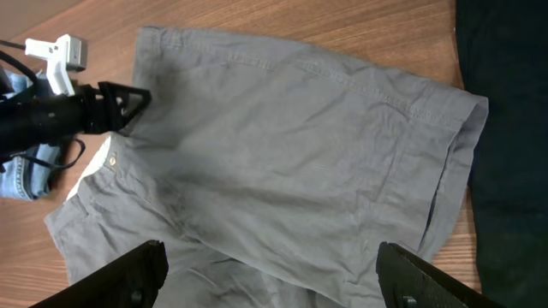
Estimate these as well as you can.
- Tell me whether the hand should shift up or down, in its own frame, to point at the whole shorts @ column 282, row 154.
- Down
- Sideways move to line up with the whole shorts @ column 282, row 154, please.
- Right 1.4 cm
